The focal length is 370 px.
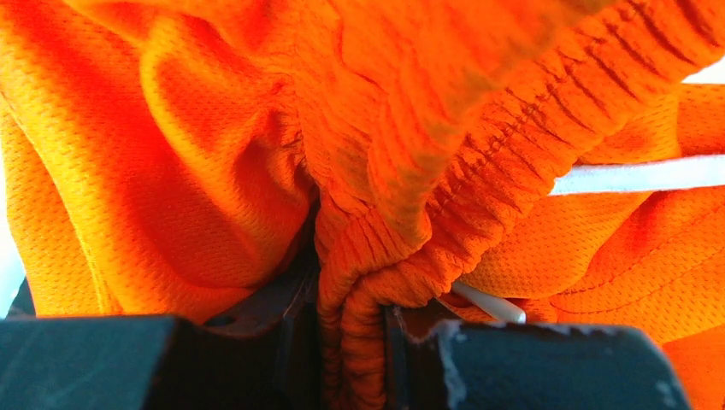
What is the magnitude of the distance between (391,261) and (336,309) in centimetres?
1.7

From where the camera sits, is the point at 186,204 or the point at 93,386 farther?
the point at 186,204

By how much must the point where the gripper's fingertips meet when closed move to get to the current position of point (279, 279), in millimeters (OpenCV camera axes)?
(-19, 3, -49)

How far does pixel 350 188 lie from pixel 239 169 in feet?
0.094

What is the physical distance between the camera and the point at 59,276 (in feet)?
0.315

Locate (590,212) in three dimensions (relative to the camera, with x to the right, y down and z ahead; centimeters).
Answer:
(6.6, 0.1, 10.9)

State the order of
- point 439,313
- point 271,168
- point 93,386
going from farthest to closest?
point 271,168
point 439,313
point 93,386

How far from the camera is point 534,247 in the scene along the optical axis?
0.354ft

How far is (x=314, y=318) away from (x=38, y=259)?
0.078 meters

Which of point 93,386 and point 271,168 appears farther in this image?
point 271,168

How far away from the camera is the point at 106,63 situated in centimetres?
8.9

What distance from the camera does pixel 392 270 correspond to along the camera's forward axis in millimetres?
86

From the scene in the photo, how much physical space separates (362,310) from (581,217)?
7.3cm

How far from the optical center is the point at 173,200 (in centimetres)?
9.2

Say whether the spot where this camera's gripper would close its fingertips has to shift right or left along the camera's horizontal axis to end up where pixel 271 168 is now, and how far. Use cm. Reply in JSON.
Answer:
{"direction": "left", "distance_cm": 2.1}

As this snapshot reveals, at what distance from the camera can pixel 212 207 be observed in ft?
0.313

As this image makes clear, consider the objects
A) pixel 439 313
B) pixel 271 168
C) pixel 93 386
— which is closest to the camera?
pixel 93 386

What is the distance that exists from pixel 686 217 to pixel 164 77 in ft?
0.530

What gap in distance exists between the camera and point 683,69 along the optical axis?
70 mm

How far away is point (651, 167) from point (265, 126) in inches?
4.29

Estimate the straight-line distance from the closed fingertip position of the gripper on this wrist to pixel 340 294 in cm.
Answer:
6.1

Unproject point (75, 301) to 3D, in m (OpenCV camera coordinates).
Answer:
(-0.078, 0.024, 0.097)

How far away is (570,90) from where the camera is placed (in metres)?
0.075

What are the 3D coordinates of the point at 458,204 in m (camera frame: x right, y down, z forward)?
(0.021, -0.001, 0.085)

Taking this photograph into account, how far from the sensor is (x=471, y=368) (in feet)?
0.102

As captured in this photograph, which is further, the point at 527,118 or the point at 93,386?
the point at 527,118
